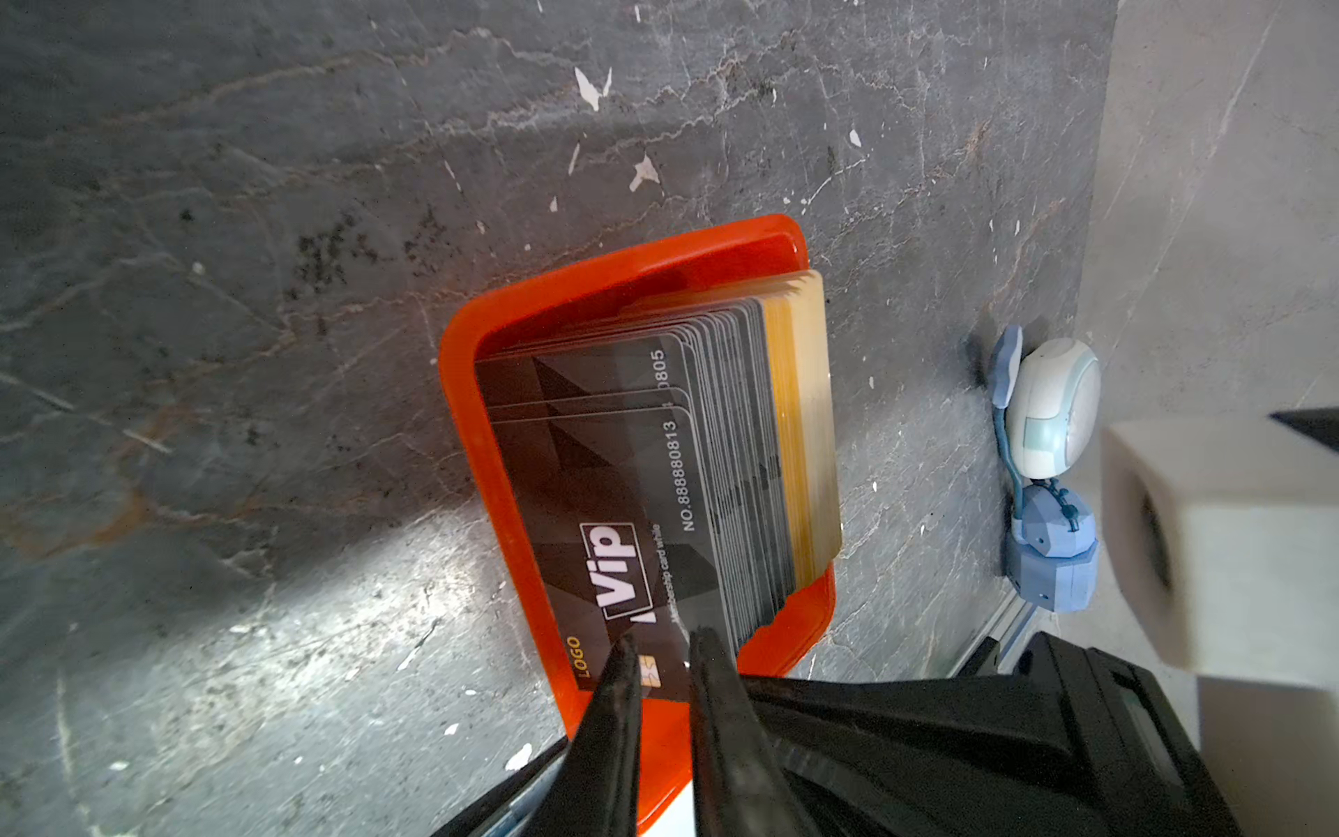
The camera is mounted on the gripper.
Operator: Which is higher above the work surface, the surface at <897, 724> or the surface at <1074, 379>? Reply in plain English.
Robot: The one that's higher is the surface at <897, 724>.
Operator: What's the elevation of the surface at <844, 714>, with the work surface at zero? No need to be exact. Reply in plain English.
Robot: Relative to the work surface, the height of the surface at <844, 714> is 3 inches.
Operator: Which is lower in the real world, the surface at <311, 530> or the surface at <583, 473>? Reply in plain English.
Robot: Of the surface at <311, 530> and the surface at <583, 473>, the surface at <311, 530> is lower.
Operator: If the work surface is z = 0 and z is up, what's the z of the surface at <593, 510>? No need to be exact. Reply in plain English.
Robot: Measured up from the work surface, the surface at <593, 510> is at 1 inch.
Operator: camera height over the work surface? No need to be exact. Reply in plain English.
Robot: The lens's height over the work surface is 5 inches.
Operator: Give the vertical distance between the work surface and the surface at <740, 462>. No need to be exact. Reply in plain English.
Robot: The surface at <740, 462> is 2 inches above the work surface.
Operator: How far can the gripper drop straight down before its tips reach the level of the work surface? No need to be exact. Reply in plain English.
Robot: The fingertips are 2 inches off the work surface.
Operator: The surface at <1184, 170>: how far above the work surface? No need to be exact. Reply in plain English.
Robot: The surface at <1184, 170> is 2 inches above the work surface.
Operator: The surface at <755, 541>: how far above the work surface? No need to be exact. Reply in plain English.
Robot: Relative to the work surface, the height of the surface at <755, 541> is 2 inches.
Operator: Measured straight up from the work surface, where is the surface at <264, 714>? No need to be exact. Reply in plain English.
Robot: Measured up from the work surface, the surface at <264, 714> is at 0 inches.
